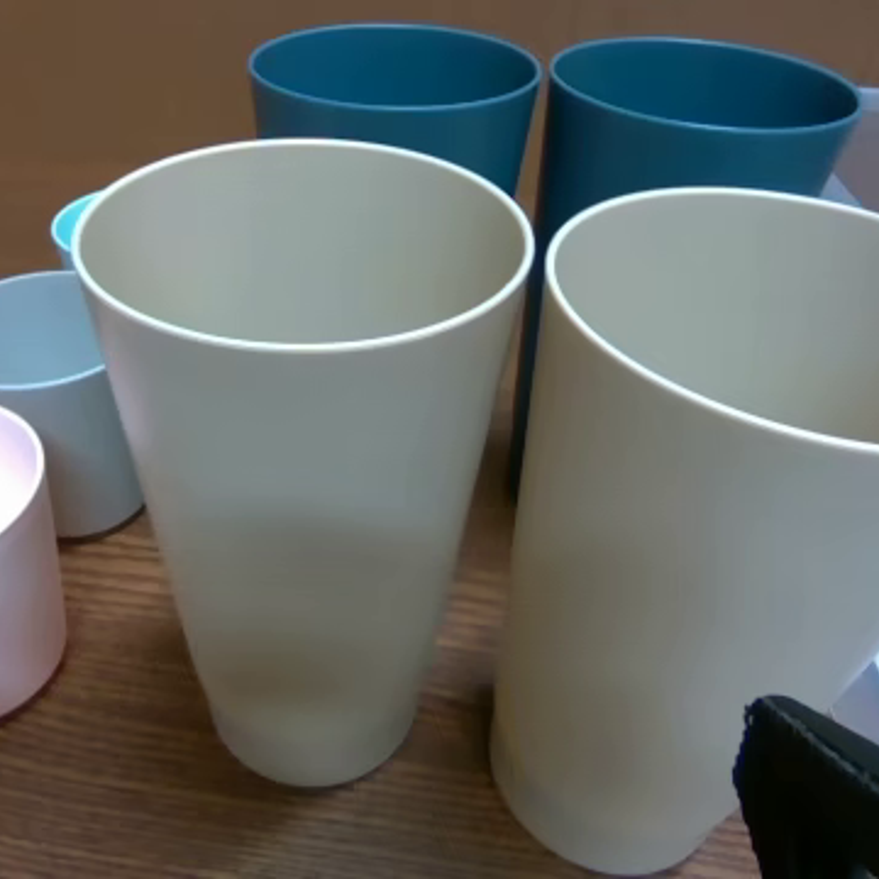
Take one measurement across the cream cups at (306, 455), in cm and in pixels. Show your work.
Actual size: about 7.4 cm
Edge pixels: (147, 503), (494, 399)
Size in the image = sqrt((494 - 147)^2 + (503 - 399)^2) = 362 px
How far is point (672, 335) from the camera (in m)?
0.19
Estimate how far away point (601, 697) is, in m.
0.17
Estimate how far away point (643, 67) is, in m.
0.27
